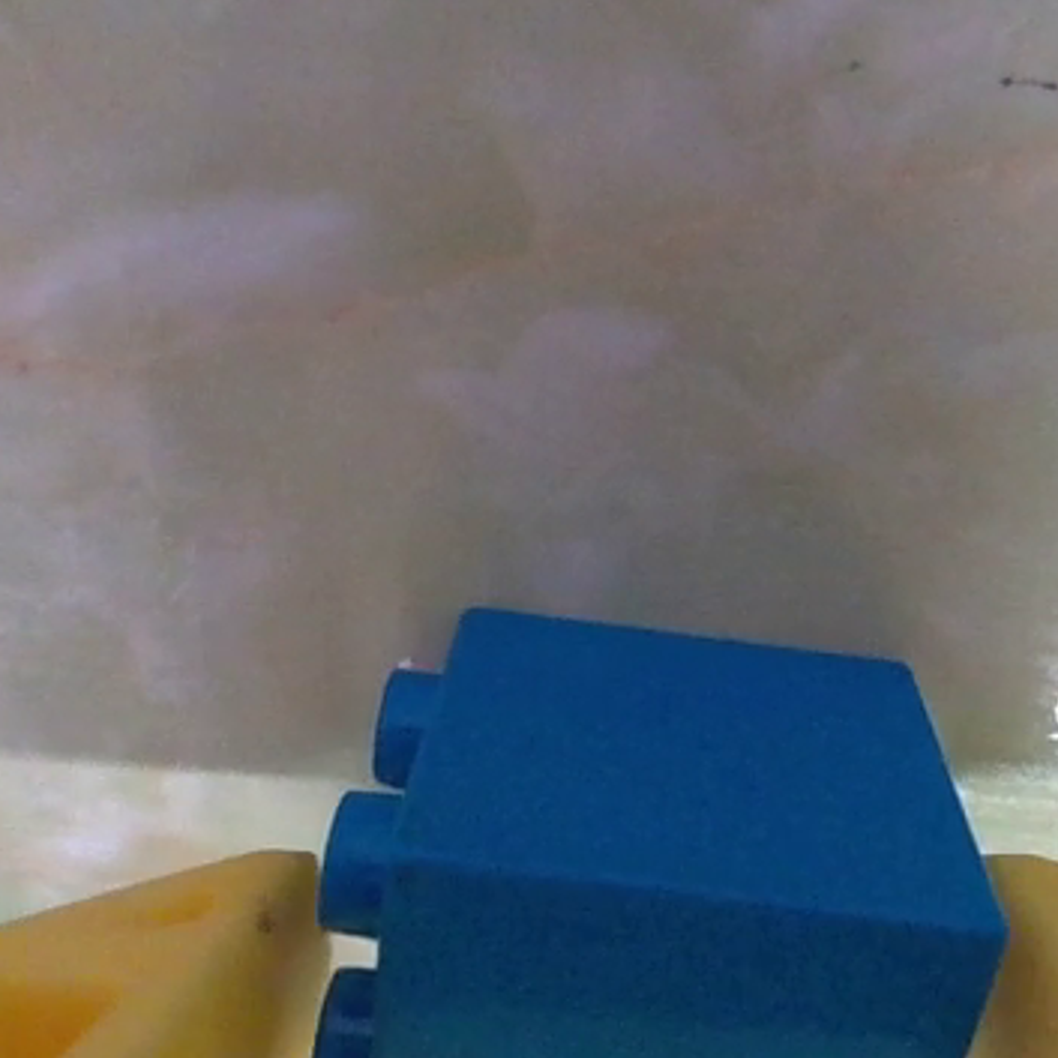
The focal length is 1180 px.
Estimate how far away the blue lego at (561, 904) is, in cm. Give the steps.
Physical size ≈ 4.3 cm
Edge pixels: (321, 893), (1001, 926)
Size in the image = √((1001 - 321)² + (926 - 893)²) = 681 px
Depth = focal length × physical size / size in the image = 1180 × 4.3 / 681 = 7.5 cm
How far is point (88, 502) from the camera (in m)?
0.097
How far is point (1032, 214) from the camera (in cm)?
8.7
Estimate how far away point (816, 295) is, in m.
0.090
